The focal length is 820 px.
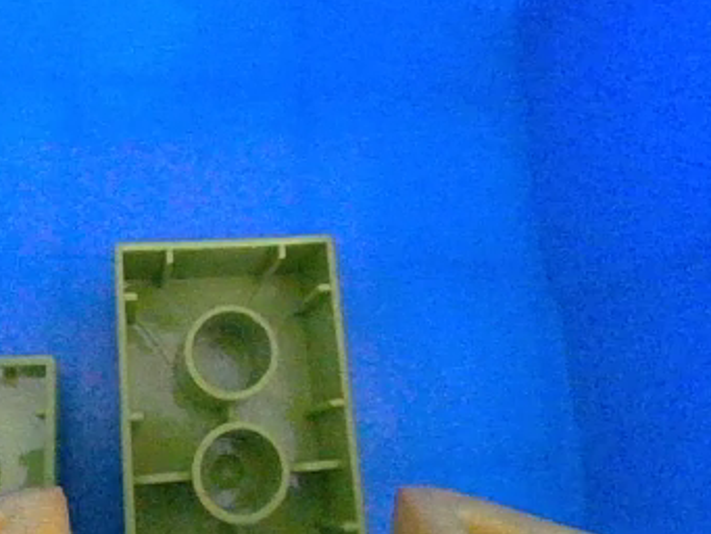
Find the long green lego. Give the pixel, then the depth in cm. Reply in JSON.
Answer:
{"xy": [232, 451], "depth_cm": 11.6}

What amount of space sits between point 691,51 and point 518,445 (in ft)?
0.219

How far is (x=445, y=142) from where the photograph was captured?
0.509ft

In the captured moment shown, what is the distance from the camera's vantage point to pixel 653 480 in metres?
0.128

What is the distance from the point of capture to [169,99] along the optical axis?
5.66 inches

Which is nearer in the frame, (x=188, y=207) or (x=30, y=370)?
(x=30, y=370)

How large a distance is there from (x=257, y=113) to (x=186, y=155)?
0.051 feet

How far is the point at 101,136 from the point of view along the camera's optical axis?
139 mm

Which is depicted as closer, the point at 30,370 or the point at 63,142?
the point at 30,370

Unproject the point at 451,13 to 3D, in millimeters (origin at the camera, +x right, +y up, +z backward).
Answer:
(18, 49, -162)

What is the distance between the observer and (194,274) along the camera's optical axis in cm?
12.5

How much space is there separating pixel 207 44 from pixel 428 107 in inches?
1.69

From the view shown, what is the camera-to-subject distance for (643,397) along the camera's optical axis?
130 mm

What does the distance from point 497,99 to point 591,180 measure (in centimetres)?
2.8

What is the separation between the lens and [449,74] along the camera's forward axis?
0.522ft

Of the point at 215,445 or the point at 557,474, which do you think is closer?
the point at 215,445

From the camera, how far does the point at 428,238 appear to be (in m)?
0.149

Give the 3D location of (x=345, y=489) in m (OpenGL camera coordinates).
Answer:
(-0.002, -0.030, -0.112)
